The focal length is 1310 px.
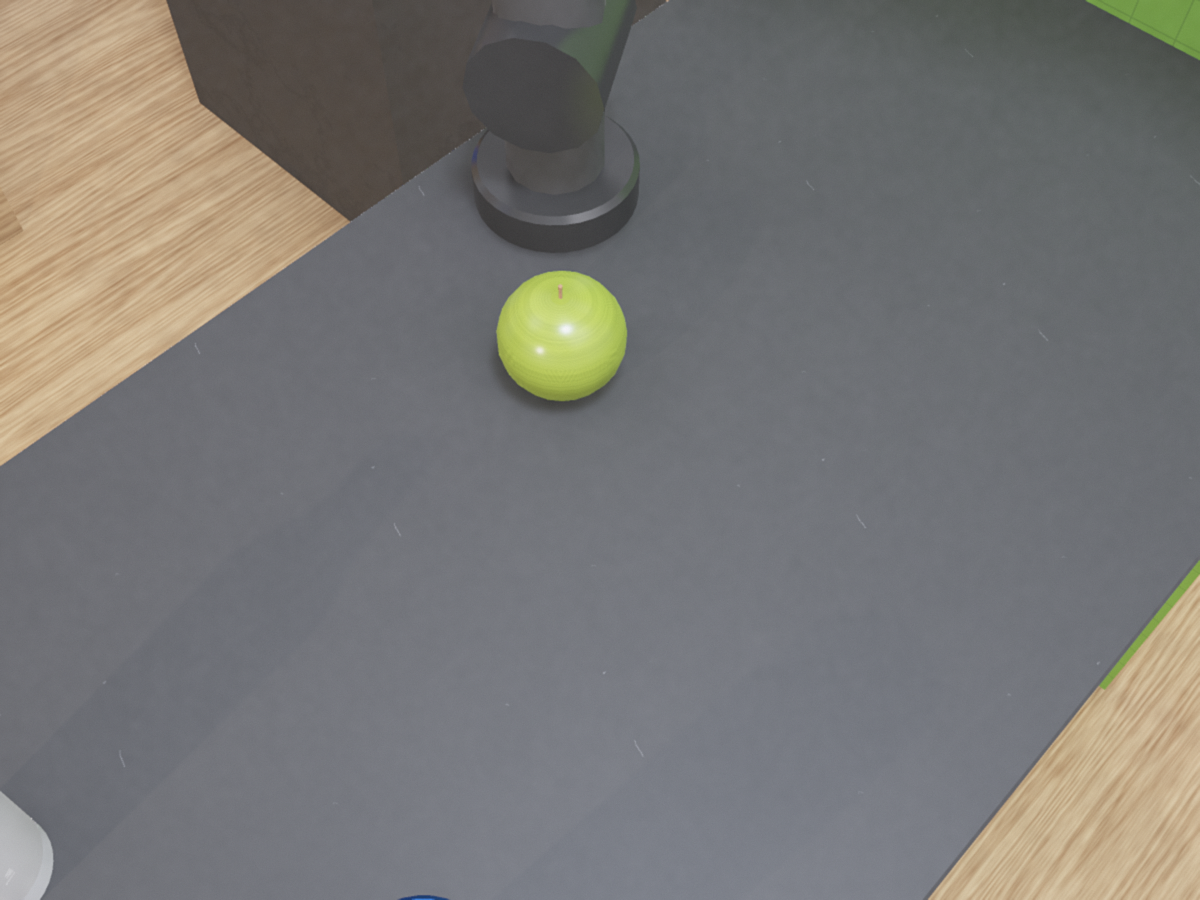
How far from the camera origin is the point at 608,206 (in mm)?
872

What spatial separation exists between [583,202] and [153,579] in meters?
0.362

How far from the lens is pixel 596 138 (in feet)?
2.801

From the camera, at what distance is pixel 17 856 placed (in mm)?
625

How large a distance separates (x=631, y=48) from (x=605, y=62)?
24.0 cm

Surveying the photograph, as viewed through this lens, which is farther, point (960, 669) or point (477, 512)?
point (477, 512)

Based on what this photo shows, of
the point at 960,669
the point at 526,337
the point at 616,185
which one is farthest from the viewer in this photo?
the point at 616,185

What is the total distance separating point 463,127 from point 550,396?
113.5 cm

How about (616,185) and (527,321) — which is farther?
(616,185)

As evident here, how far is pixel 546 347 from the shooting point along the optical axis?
77.0 cm

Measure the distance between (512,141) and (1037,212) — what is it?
1.222 feet

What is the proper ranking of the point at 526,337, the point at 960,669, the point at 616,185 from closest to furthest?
the point at 960,669
the point at 526,337
the point at 616,185

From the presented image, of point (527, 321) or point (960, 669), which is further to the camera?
point (527, 321)

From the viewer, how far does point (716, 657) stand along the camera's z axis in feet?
2.395

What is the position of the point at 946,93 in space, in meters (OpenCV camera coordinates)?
(0.259, -0.266, 0.981)

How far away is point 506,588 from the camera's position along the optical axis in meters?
0.753

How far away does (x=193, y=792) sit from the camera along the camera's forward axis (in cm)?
68.7

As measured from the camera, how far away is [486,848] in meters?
0.672

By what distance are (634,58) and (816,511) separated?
1.357 feet

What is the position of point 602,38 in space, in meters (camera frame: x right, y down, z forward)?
(0.001, -0.245, 0.782)

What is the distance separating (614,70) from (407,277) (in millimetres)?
198

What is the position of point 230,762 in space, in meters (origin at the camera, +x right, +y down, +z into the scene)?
(-0.196, 0.166, 0.696)

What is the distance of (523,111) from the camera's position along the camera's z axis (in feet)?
2.624
